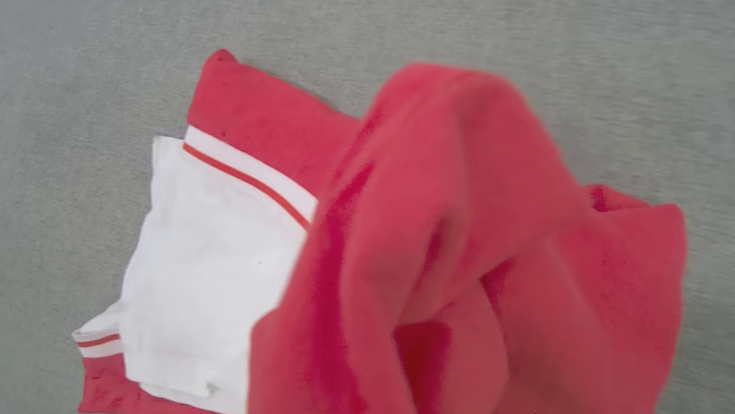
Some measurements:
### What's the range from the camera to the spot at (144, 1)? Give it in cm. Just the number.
30.9

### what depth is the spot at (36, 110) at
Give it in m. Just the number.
0.321

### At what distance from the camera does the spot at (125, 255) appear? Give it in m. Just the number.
0.257

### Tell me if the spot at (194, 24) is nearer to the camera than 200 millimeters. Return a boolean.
false

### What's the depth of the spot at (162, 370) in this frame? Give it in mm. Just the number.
189

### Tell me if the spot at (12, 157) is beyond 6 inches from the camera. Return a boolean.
true

